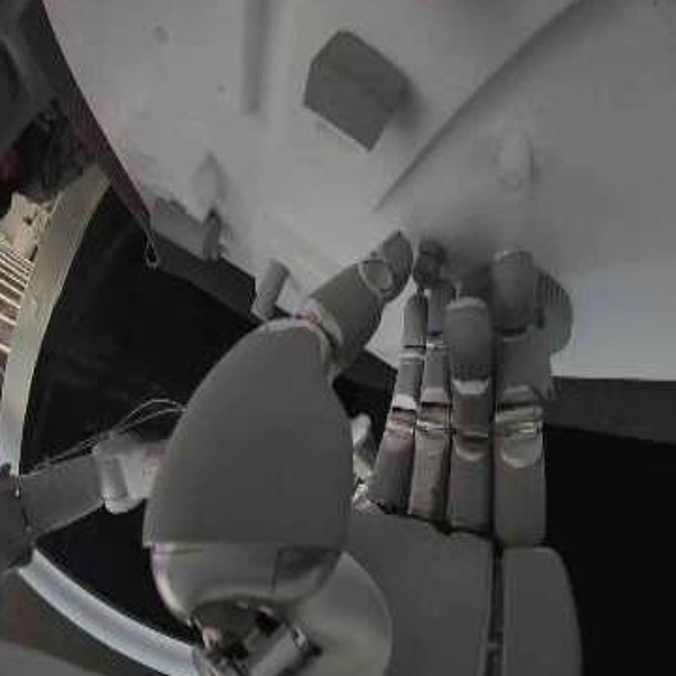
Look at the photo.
[request] what is distance of point (x=171, y=367) to the camera
In meters, please.
[reply] That's 0.708 m.
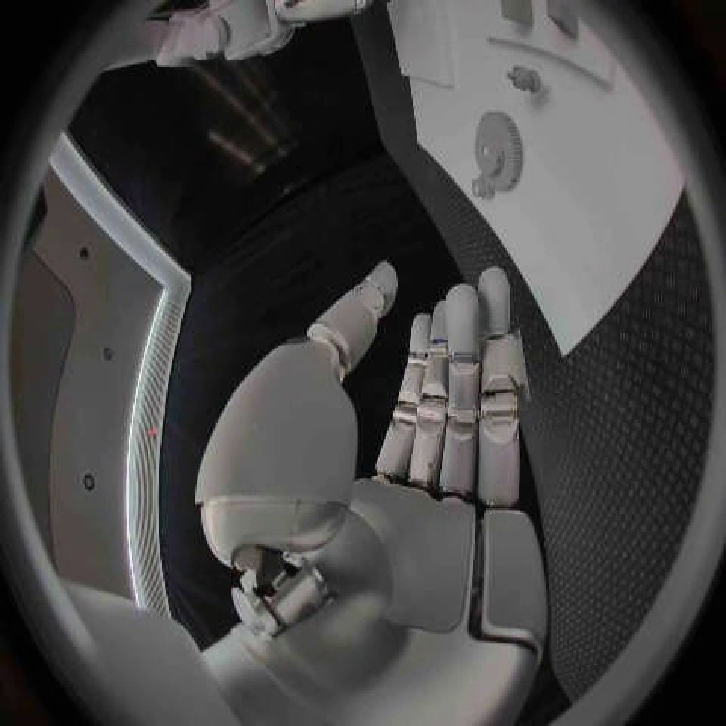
[request] what is distance of point (x=481, y=176) to the camera
In meters, please.
[reply] That's 0.161 m.
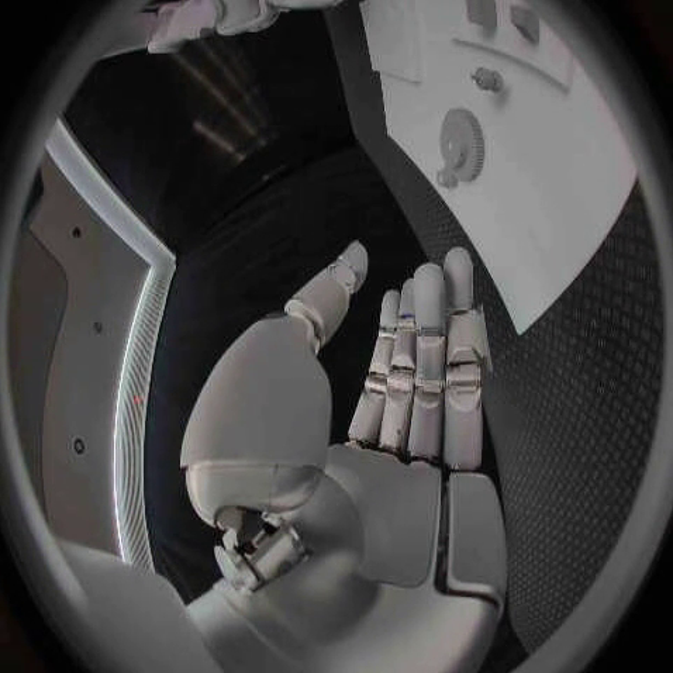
[request] what is distance of point (x=231, y=171) to the camera
In meters, please.
[reply] That's 1.488 m.
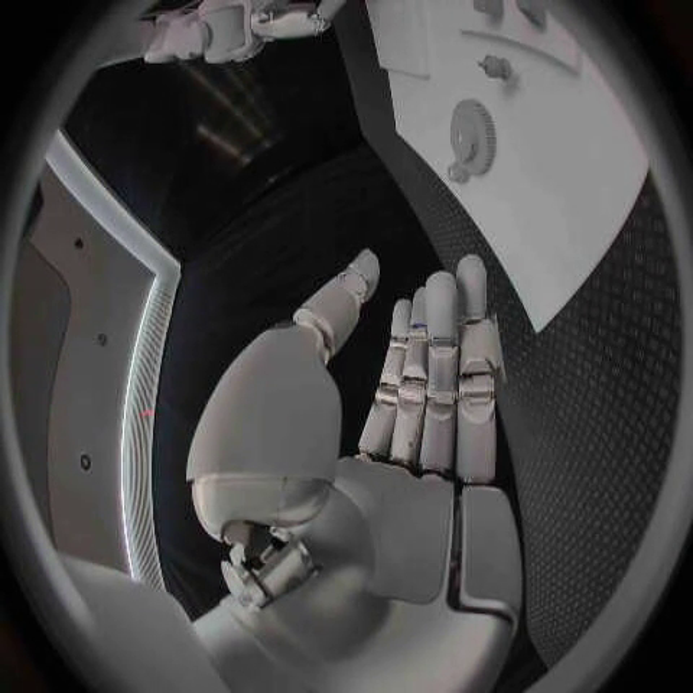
[request] what is distance of point (x=276, y=217) to the camera
In meters, please.
[reply] That's 1.471 m.
